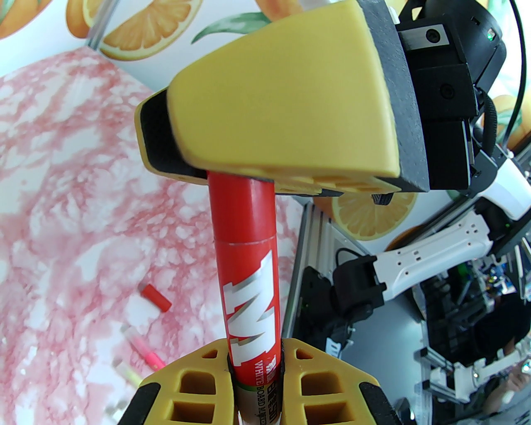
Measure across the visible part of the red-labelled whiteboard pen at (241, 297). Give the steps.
Actual size ≈ 1.3 cm
Endpoints: (222, 300), (278, 294)
Size in the image = √((278 - 222)² + (300 - 294)²) = 56 px
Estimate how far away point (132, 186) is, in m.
0.387
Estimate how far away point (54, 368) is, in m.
0.185
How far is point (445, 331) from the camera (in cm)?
242.6
